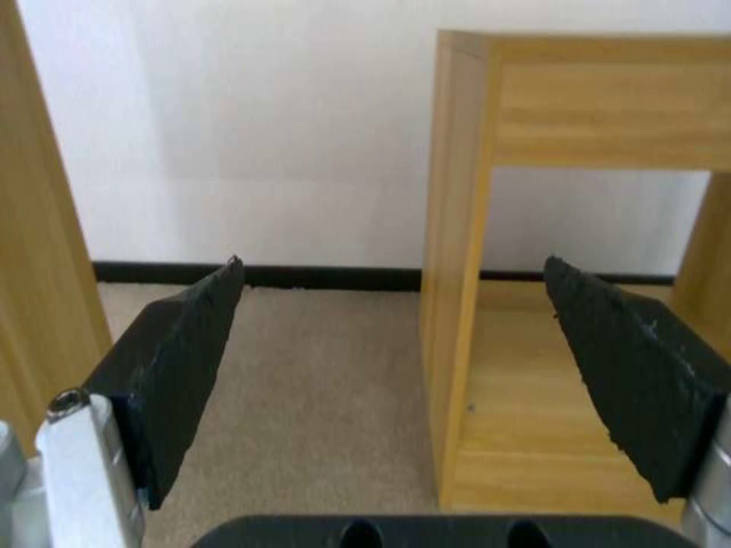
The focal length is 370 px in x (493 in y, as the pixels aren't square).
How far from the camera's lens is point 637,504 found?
19.98 inches

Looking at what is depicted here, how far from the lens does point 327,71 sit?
2.645 feet

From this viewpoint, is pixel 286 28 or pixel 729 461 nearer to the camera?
pixel 729 461

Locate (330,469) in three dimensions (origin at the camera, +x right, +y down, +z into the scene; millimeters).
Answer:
(-58, 237, 588)

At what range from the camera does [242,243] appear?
948 mm

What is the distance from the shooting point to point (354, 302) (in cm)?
93.3

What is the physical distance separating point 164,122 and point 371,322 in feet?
1.981

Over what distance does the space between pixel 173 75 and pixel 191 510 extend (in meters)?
0.686

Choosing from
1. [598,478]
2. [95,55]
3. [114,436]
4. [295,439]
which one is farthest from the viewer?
[95,55]

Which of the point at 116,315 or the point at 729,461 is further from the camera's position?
the point at 116,315

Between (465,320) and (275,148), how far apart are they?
61.5 cm

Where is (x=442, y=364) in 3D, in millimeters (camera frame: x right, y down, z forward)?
(111, 101, 542)

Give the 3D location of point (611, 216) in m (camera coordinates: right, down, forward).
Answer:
(0.585, -0.103, 0.870)

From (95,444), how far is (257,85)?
85.6 centimetres

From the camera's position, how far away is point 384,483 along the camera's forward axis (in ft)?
1.871

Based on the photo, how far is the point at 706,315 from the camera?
71.3 cm

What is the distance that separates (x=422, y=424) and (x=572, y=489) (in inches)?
9.51

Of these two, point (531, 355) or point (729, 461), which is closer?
point (729, 461)

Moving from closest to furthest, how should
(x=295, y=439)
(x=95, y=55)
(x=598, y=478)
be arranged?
(x=598, y=478)
(x=295, y=439)
(x=95, y=55)

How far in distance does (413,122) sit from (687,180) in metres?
0.636

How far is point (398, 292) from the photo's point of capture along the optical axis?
0.969 meters

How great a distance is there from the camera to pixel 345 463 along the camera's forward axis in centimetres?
59.5

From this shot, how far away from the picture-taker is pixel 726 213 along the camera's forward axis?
678 mm
